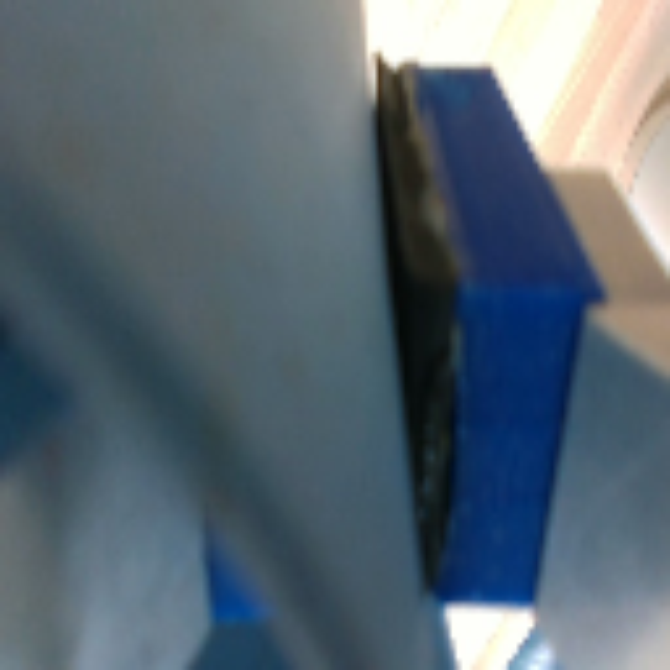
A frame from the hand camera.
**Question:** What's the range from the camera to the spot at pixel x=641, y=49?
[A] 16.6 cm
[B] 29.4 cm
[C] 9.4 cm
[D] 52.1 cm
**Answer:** [D] 52.1 cm

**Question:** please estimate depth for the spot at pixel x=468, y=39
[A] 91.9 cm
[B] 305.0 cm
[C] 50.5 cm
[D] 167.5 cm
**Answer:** [C] 50.5 cm

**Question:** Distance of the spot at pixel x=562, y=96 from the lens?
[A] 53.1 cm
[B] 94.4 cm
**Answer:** [A] 53.1 cm

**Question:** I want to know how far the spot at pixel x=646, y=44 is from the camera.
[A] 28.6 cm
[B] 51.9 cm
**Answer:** [B] 51.9 cm

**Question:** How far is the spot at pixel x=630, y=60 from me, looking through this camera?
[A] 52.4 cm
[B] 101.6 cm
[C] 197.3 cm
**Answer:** [A] 52.4 cm

